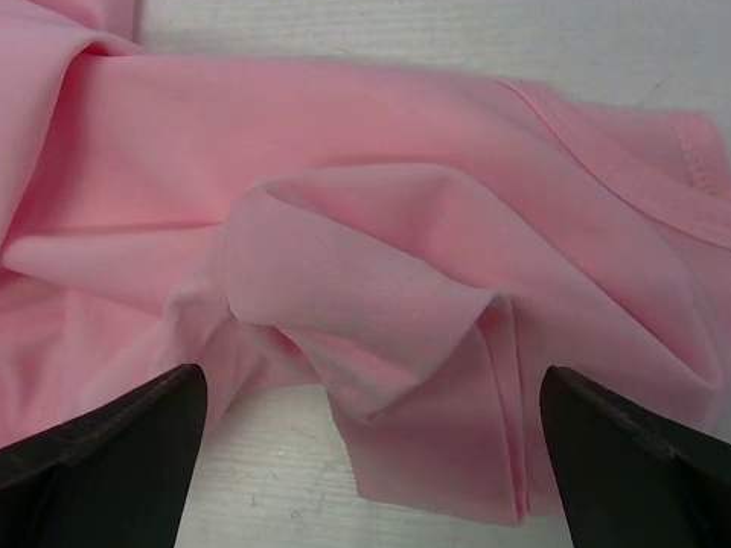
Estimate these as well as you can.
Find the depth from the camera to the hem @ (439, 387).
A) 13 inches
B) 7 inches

B

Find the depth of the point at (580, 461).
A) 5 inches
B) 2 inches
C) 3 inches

A

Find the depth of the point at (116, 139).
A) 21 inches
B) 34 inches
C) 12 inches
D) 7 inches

D

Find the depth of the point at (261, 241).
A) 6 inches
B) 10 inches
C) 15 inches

A

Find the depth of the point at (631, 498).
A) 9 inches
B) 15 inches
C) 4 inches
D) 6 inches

C

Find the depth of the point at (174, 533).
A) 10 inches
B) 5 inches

B

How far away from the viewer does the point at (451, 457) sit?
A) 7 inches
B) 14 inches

A

